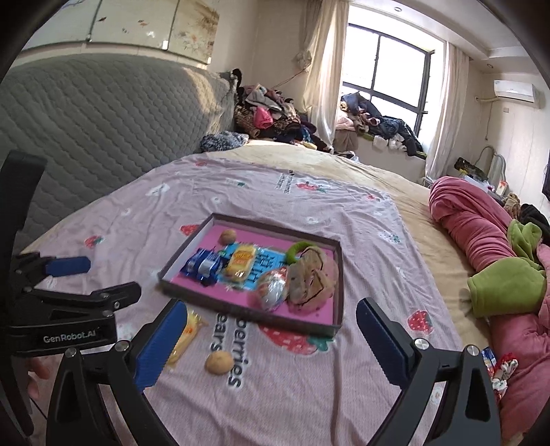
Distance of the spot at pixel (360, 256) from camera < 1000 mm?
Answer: Yes
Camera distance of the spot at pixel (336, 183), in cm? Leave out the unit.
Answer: 85.8
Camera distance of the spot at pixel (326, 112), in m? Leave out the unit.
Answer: 2.087
